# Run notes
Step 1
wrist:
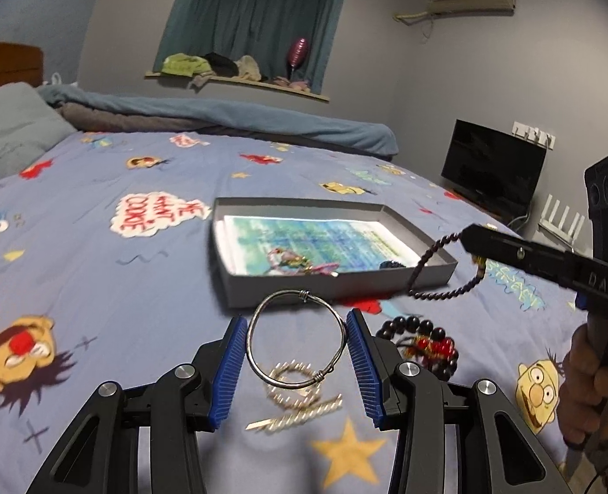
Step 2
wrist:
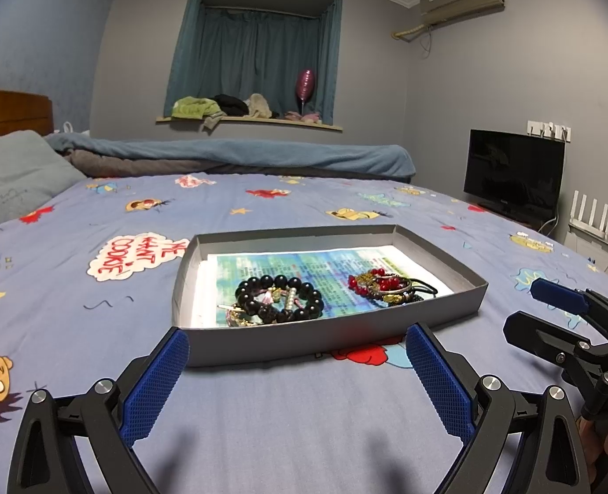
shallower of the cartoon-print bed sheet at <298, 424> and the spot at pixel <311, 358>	the cartoon-print bed sheet at <298, 424>
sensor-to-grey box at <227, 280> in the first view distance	0.21 metres
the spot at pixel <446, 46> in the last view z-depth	1.61 metres
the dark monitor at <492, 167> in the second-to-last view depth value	1.31 metres
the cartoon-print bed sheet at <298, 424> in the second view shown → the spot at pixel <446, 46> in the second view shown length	2.65 metres
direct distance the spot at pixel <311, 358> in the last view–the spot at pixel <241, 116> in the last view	2.34 metres
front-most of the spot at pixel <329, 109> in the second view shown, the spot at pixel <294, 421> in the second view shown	the spot at pixel <294, 421> in the second view shown
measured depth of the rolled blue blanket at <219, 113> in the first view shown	1.01 metres
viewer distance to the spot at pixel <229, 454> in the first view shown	0.12 metres
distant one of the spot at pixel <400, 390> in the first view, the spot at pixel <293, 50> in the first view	the spot at pixel <293, 50> in the first view
